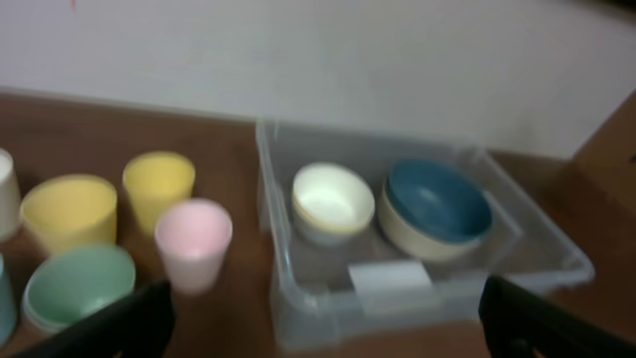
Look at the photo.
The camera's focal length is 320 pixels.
To bring the pink cup seen at (193, 230) to the green cup seen at (84, 277), is the motion to the right or to the left in the image? Answer: Left.
Which way in the image, up or down, should the robot move the green cup seen at (84, 277) to put it at the yellow bowl seen at (70, 205)? Answer: Up.
The yellow bowl seen at (70, 205) stays where it is. Does the pink cup seen at (193, 230) need to be moved left or right to reach it? Answer: Left.
